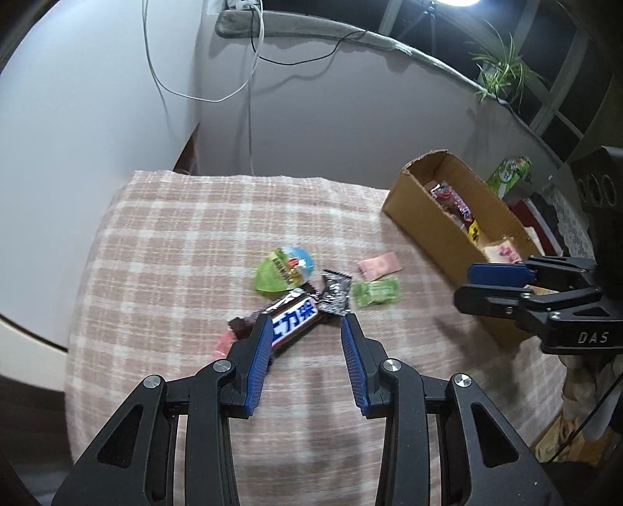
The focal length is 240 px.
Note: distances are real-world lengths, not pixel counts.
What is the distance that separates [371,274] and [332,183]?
0.435 ft

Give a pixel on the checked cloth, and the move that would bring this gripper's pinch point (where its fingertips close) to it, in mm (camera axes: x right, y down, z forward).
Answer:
(164,249), offset (-132, -43, 64)

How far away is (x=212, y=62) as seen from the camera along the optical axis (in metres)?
0.401

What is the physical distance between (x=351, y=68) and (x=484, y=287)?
0.599 m

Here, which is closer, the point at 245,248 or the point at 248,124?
the point at 245,248

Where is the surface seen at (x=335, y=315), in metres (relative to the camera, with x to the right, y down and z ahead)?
(0.023, 0.046, 0.187)

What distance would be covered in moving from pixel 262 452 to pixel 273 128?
2.261 ft

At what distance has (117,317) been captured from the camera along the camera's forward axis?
15.1 centimetres

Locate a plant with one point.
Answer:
(502,70)

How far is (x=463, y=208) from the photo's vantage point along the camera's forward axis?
0.288 metres

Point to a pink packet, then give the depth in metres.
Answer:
[380, 264], 0.231 metres

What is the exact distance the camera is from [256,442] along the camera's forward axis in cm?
13.1

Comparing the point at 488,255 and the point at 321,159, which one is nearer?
the point at 488,255

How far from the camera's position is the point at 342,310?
0.189 m

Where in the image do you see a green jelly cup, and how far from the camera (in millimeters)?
(284, 269), 193 millimeters

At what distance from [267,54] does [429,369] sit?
2.180ft

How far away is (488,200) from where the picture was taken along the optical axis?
0.289 meters

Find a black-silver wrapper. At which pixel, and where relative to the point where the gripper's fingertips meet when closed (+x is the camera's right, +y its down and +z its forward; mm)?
[334,296], offset (23, -4, 65)

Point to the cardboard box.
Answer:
(425, 226)

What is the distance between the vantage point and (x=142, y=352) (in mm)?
145

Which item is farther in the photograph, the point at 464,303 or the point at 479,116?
the point at 479,116

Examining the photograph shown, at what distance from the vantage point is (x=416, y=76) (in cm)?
45.7

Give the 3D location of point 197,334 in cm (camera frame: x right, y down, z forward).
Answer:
(-8.5, 5.9, 16.6)
